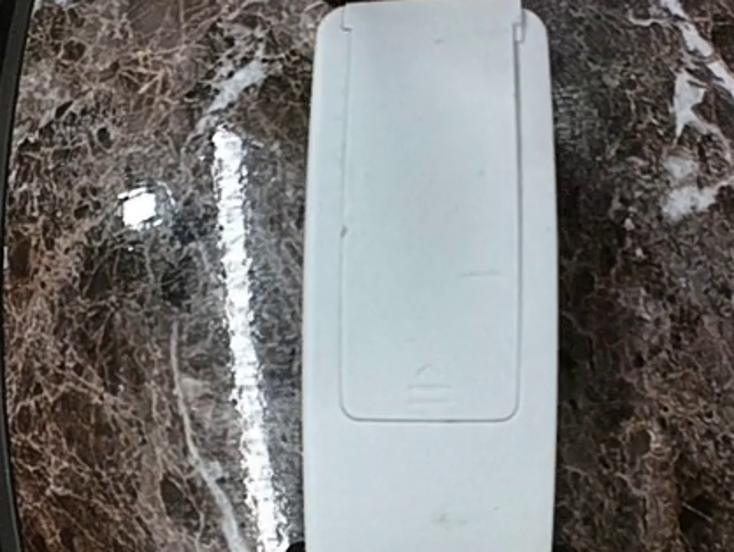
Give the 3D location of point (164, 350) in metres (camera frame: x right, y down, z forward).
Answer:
(-0.052, 0.019, 0.149)

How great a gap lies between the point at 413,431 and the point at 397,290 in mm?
19

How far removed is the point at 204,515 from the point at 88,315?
62mm

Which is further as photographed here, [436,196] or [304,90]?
[304,90]

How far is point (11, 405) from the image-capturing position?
15.4cm

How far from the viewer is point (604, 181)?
0.139m

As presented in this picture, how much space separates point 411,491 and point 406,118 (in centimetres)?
5.1

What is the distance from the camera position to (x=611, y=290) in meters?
0.134

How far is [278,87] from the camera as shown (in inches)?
6.26

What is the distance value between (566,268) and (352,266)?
0.074 metres

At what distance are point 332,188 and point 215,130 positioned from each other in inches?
3.52

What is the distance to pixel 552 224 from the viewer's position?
3.13 inches

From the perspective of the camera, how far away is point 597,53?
0.147 m

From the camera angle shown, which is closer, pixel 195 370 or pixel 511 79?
pixel 511 79

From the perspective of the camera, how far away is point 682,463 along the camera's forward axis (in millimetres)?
123

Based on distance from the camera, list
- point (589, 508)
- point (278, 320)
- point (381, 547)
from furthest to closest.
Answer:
point (278, 320) → point (589, 508) → point (381, 547)

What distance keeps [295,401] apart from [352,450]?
0.206 ft

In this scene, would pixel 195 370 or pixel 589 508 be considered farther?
pixel 195 370

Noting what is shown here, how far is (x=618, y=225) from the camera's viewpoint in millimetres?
137

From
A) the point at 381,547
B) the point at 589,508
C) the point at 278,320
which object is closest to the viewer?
the point at 381,547

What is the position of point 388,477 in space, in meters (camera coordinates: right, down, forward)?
(0.003, 0.027, 0.079)

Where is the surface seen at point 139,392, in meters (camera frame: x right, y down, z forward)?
(-0.059, 0.030, 0.148)

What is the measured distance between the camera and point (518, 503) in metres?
0.077
